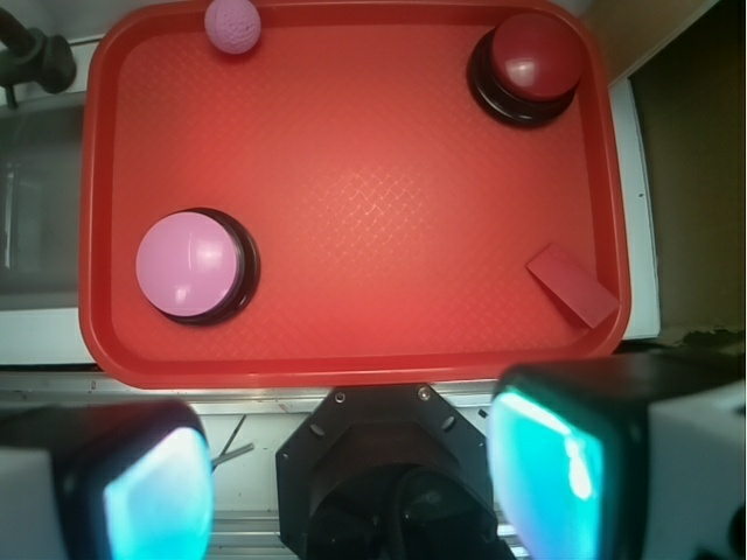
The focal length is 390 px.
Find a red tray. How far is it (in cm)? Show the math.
Position in the image: (350, 186)
Edges: (82, 195), (619, 187)
Size in pixels = sqrt((619 - 82)^2 + (195 - 187)^2) = 537 px
Actual size: about 41.4 cm
Depth = focal length * actual size / size in pixels = 390 * 41.4 / 537 = 30.1 cm
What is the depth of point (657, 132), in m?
0.298
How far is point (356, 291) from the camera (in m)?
0.293
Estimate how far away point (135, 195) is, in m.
0.294
